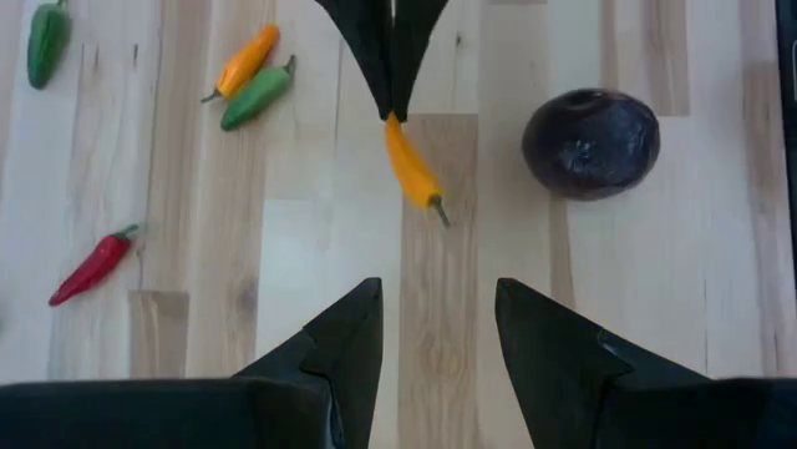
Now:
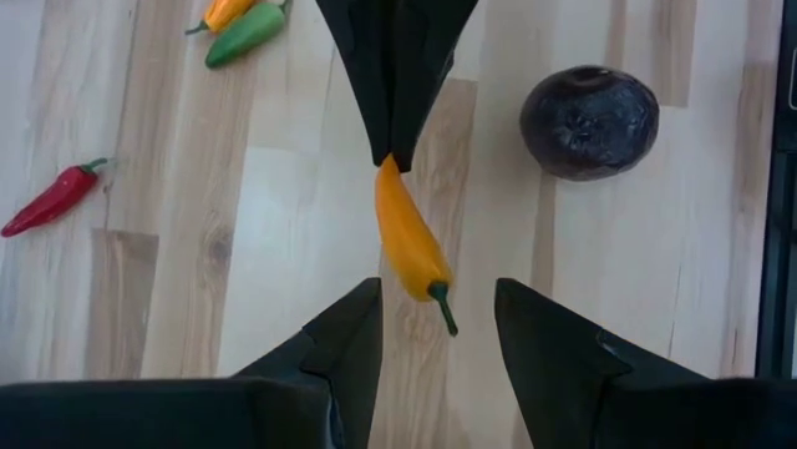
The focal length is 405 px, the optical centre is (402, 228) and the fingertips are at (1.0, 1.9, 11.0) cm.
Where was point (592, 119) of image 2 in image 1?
[590, 141]
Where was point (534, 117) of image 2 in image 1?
[536, 144]
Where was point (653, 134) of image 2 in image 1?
[654, 148]
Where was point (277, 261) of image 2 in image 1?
[299, 304]
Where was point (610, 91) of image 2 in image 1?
[606, 113]
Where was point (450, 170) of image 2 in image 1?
[459, 203]
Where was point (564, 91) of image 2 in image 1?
[561, 116]
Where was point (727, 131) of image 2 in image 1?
[735, 133]
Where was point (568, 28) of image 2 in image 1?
[560, 54]
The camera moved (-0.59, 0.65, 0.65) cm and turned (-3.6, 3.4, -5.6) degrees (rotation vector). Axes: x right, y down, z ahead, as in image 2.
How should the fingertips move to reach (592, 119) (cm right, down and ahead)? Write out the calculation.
Same point in image 1: (590, 141)
Lens distortion: small, but the parallax is too slight for a reliable depth
Estimated depth ≈ 19.0 cm
Right of the camera = (x - centre x) * depth / focal length = (592 - 402) * 19.0 / 405 = 8.9 cm
Down from the camera = (y - centre y) * depth / focal length = (119 - 228) * 19.0 / 405 = -5.1 cm
From the fingertips = (right, down, depth) - fingertips = (8.9, -5.1, 19.0) - (1.0, 1.9, 11.0) = (7.9, -7.0, 8.0) cm
Between the fingers? no
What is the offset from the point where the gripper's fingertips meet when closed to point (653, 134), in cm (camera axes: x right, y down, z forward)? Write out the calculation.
Same point in image 1: (654, 148)
Lens distortion: small
With the camera's turn undone = (654, 148) rotated by (3.6, -3.4, 5.6) degrees = (632, 148)
Disparity in x = 632 - 653 = -21 px
Pixels from centre = 632 - 402 = 230 px
Depth = (focal length * move right - pixels from centre * move ahead) / disparity = (405 * (-0.59) - 230 * 0.65) / (-21) = (-238.95 - 149.5) / (-21) = -388.45 / (-21) = 18.5 cm
Right of the camera ≈ 11.6 cm
Down from the camera ≈ -4.4 cm
From the fingertips = (right, down, depth) - fingertips = (11.6, -4.4, 18.5) - (1.0, 1.9, 11.0) = (10.6, -6.3, 7.5) cm
Between the fingers? no
